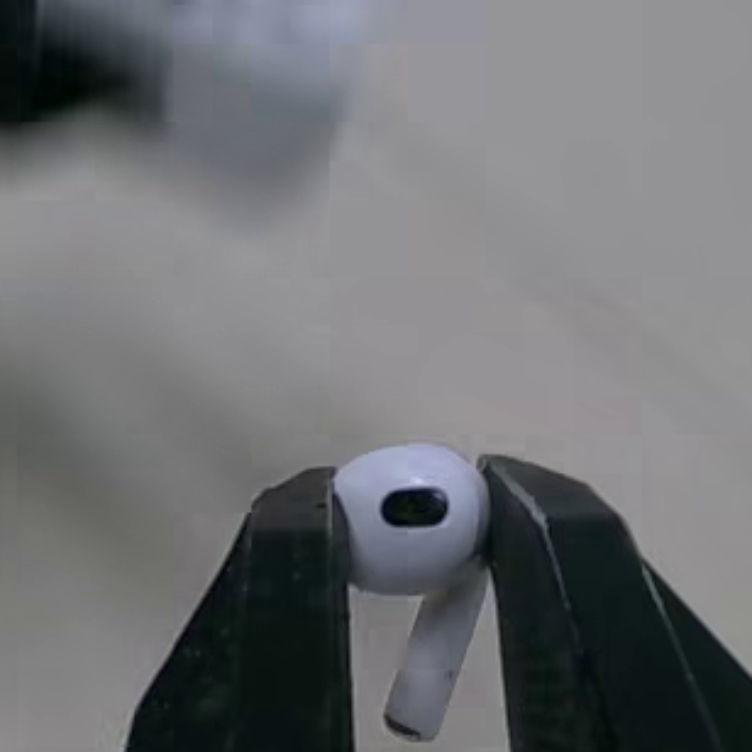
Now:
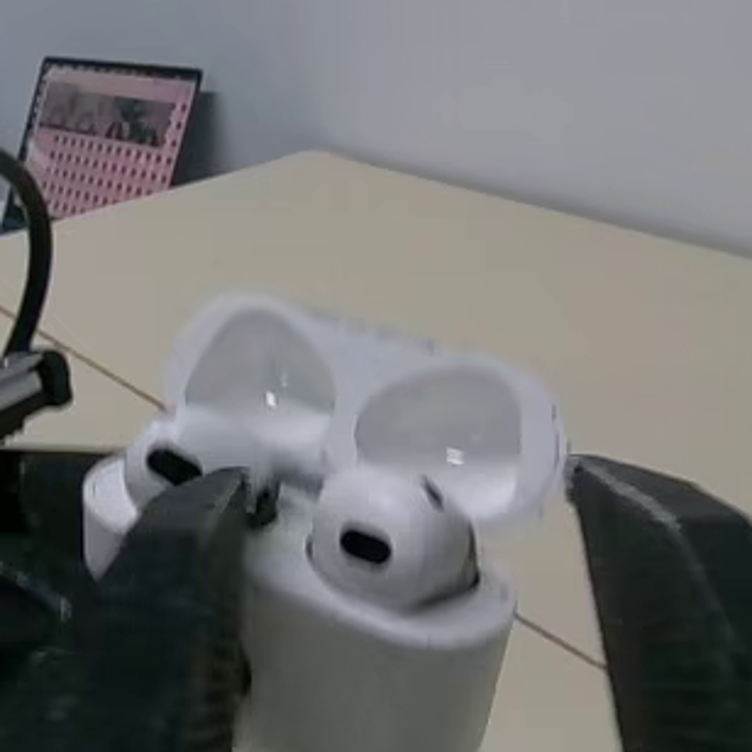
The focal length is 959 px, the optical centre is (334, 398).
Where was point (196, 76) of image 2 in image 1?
out of view
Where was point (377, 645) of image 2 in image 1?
moved
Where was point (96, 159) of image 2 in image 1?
out of view
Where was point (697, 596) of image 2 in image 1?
on the gripper
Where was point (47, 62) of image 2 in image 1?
out of view
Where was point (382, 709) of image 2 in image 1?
moved
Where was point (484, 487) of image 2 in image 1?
moved
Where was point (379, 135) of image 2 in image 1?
out of view
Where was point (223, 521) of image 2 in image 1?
on the gripper
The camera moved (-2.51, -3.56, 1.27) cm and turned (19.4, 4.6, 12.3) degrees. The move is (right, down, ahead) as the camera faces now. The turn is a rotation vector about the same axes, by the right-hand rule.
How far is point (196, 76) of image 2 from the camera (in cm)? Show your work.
Same point in image 1: out of view, so can't triangulate
Estimated depth ≈ 91.2 cm
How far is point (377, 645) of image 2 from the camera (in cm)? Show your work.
Same point in image 1: it moved, so can't triangulate
Estimated depth ≈ 9.9 cm
